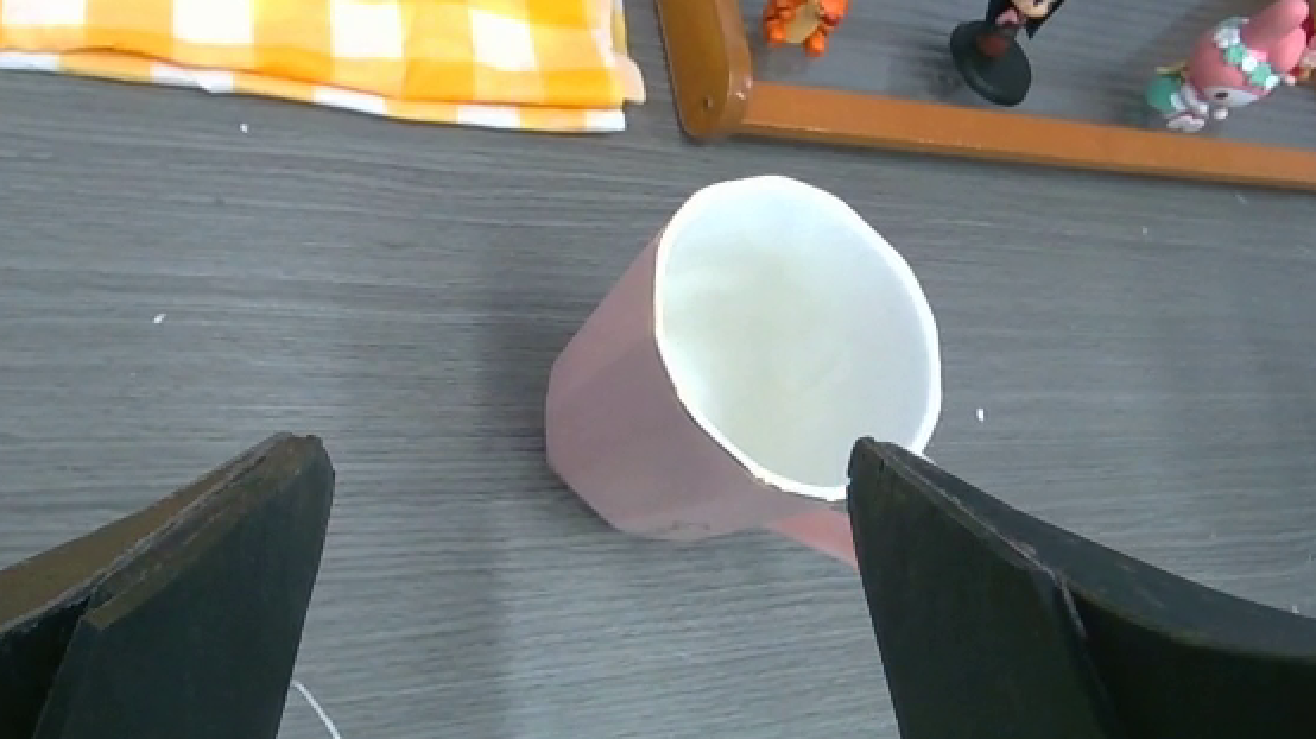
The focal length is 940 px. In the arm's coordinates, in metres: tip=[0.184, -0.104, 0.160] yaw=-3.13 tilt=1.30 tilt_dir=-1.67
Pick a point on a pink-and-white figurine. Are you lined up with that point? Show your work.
Pink-and-white figurine: pixel (1241, 58)
Where the gripper would land if lowered vertically: (405, 591)
Error right in the image: about 0.359 m
Error up in the image: about 0.255 m
Image right, in the arm's axes = (cos(yaw), sin(yaw)) = (cos(-3.13), sin(-3.13)) = (-1.000, -0.012)
Image up, in the arm's axes = (-sin(yaw), cos(yaw)) = (0.012, -1.000)
Move = error right * image right + error up * image up = 0.359 * (-1.000, -0.012) + 0.255 * (0.012, -1.000) = (-0.356, -0.259) m
New position = tip + move = (0.184, -0.104) + (-0.356, -0.259) = (-0.172, -0.363) m
Distance to move = sqrt((-0.356)^2 + (-0.259)^2) = 0.440 m
Lined up (within 0.02 m)? 0.440 >= 0.02, so no
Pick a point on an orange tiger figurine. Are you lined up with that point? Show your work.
Orange tiger figurine: pixel (808, 8)
Where the gripper would land if lowered vertically: (405, 591)
Error right in the image: about 0.130 m
Error up in the image: about 0.224 m
Image right, in the arm's axes = (cos(yaw), sin(yaw)) = (cos(-3.13), sin(-3.13)) = (-1.000, -0.012)
Image up, in the arm's axes = (-sin(yaw), cos(yaw)) = (0.012, -1.000)
Move = error right * image right + error up * image up = 0.130 * (-1.000, -0.012) + 0.224 * (0.012, -1.000) = (-0.127, -0.226) m
New position = tip + move = (0.184, -0.104) + (-0.127, -0.226) = (0.057, -0.330) m
Distance to move = sqrt((-0.127)^2 + (-0.226)^2) = 0.259 m
Lined up (within 0.02 m)? 0.259 >= 0.02, so no
